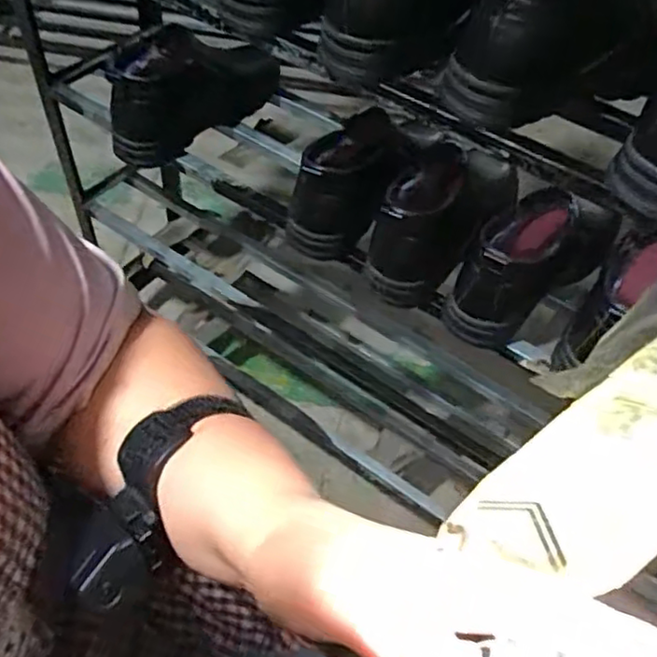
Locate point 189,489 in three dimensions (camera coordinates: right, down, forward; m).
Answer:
(-0.060, 0.069, 0.279)

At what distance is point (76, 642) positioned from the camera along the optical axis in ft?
1.276

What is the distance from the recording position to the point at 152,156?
827mm

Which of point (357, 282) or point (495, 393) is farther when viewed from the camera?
point (357, 282)

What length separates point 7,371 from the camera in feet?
1.079

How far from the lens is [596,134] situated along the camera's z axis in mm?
615

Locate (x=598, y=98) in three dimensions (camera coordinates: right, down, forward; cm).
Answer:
(24.9, -21.3, 60.4)

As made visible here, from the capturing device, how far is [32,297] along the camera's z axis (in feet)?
1.028

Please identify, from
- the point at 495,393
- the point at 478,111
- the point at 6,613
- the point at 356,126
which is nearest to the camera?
the point at 6,613

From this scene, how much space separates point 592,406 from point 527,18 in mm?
442

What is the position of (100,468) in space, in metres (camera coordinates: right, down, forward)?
(-0.117, 0.072, 0.330)

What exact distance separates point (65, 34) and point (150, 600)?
2.615ft

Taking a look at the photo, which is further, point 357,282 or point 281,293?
point 281,293

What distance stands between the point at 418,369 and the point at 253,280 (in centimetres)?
36.7

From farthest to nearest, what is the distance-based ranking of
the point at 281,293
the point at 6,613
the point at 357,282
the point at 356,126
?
the point at 281,293
the point at 357,282
the point at 356,126
the point at 6,613

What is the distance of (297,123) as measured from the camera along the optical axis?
0.954m

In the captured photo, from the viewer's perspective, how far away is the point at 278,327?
1.000m

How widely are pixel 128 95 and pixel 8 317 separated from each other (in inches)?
21.68

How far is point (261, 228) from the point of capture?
44.79 inches

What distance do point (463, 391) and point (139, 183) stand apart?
27.52 inches

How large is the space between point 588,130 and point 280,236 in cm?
61.2

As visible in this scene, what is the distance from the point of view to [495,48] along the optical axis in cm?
52.7
